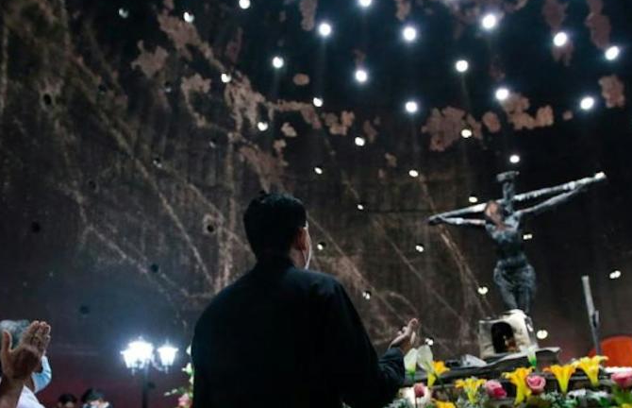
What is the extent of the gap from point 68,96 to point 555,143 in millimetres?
8627

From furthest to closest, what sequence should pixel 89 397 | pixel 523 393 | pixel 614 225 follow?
1. pixel 614 225
2. pixel 89 397
3. pixel 523 393

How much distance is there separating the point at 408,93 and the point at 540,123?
2.59 meters

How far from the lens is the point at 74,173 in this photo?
7074 millimetres

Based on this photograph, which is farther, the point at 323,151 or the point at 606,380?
the point at 323,151

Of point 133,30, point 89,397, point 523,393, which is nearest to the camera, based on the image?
point 523,393

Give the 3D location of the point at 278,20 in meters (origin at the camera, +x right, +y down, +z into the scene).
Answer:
(-0.73, -3.39, 11.01)

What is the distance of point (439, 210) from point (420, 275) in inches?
54.4

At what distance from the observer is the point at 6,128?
250 inches

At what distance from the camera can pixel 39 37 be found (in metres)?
7.04

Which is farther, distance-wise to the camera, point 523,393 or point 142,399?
point 142,399

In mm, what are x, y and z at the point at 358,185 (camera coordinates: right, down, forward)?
(832, -319, 11227)

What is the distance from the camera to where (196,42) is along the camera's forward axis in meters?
9.43

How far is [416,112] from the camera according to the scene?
1182 centimetres

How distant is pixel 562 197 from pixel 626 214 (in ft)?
9.64

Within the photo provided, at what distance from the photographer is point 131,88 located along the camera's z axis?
820cm

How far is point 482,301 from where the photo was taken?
11.0m

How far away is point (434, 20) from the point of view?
1166 centimetres

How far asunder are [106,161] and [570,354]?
27.6ft

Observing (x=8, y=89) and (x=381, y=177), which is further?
(x=381, y=177)

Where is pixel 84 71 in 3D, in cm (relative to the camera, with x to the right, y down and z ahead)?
(-310, -173, 758)

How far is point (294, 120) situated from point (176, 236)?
12.1 ft

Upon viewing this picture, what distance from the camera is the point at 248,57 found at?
1041 cm
